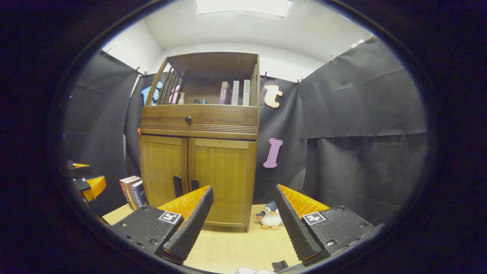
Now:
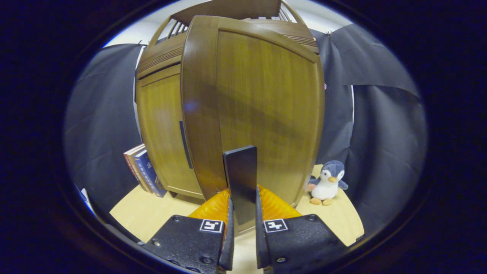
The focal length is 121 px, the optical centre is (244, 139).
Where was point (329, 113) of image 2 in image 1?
[283, 162]
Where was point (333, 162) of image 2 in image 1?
[272, 202]
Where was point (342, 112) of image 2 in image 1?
[296, 160]
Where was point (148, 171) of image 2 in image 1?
[140, 197]
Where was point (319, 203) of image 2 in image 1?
[268, 228]
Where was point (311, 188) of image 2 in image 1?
[259, 219]
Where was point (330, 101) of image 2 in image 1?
[284, 152]
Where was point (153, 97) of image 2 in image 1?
[154, 153]
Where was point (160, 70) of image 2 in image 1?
[160, 135]
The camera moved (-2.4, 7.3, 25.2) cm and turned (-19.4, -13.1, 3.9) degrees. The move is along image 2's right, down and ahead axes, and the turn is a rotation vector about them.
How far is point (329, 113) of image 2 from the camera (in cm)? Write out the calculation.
Match in image 1: (283, 162)
Lens distortion: too large to triangulate
Depth by eye ≈ 70.0 cm
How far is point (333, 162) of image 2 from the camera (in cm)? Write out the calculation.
Match in image 1: (272, 202)
Lens distortion: too large to triangulate
Depth by eye ≈ 36.6 cm
